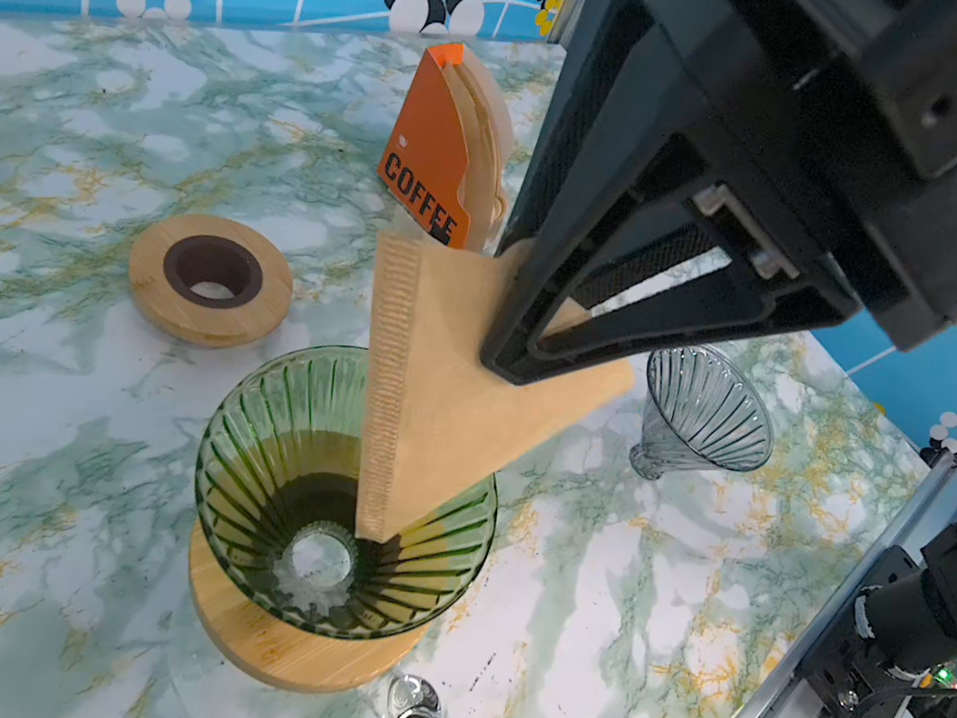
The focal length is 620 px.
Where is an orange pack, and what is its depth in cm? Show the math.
Pixel: (446, 152)
Edges: (396, 122), (504, 163)
Size in the image = √((504 − 396)² + (163 − 122)²) = 116 px
Actual size ≈ 9.6 cm
Depth = focal length × actual size / size in the image = 620 × 9.6 / 116 = 51.3 cm
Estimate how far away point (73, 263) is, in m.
0.403
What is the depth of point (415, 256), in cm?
13.6
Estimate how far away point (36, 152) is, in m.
0.436
